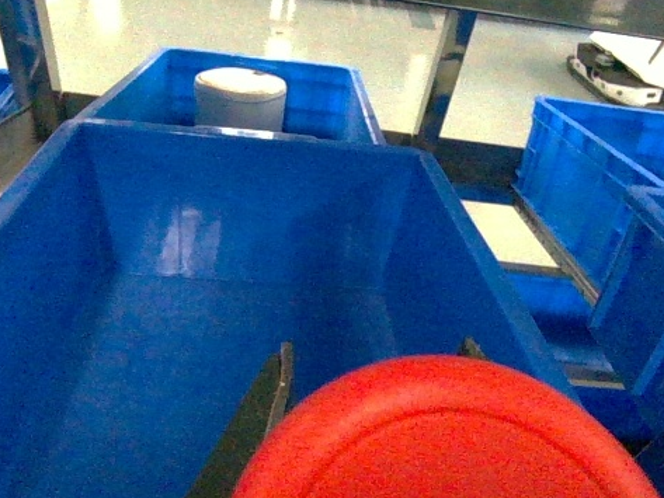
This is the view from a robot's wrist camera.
Q: Let me know the depth of the spot at x=125, y=427.
A: Approx. 44.9 centimeters.
Q: What's the length of the vector from the spot at x=621, y=296 to the spot at x=504, y=445?
A: Approx. 59.5 centimeters.
Q: Camera-to-spot at x=496, y=300 range?
A: Approx. 37.1 centimeters.
